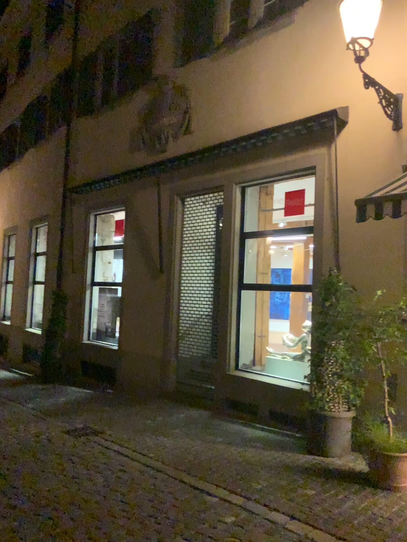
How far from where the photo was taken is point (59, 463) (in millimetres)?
4621

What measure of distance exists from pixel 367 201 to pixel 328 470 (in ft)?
8.79

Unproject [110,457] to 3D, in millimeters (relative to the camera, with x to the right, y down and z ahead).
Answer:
(-999, 2080, 4871)

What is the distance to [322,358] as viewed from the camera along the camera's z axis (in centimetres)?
492

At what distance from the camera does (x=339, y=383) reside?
4.62 m

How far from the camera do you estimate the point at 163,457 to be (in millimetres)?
4926

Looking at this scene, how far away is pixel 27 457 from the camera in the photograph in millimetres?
4719

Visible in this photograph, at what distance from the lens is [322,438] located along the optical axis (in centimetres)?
475

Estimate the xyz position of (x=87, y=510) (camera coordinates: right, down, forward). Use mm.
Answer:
(-960, 2035, 3736)

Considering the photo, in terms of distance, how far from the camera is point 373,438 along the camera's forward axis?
4324mm

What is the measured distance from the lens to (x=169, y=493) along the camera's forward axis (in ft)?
13.5

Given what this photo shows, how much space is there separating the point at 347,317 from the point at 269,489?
178cm

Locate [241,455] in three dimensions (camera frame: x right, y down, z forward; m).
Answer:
(0.43, 2.10, 4.97)

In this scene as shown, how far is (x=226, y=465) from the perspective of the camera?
15.5ft
